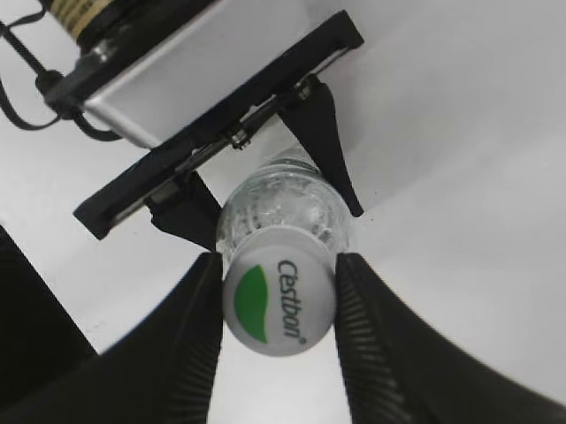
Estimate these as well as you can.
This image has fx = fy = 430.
**Question:** What distance is the surface at <159, 167> from the camera at (m)?
**Answer:** 0.188m from the camera.

**Question:** What distance is the surface at <162, 391> from the camera at (m)?
**Answer:** 0.063m from the camera.

**Question:** What distance is the surface at <465, 391> from the camera at (m)?
**Answer:** 0.062m from the camera.

**Question:** What distance is the surface at <224, 134> from the camera at (m)?
**Answer:** 0.179m from the camera.

**Question:** What distance is the surface at <59, 142> from the camera at (m)?
**Answer:** 0.289m from the camera.

**Question:** What distance is the surface at <19, 291> from the camera at (m)?
**Answer:** 0.327m from the camera.

**Question:** In the actual world, the surface at <159, 167> is how far from the surface at <224, 134> (m)?
**Answer:** My estimate is 0.033m.

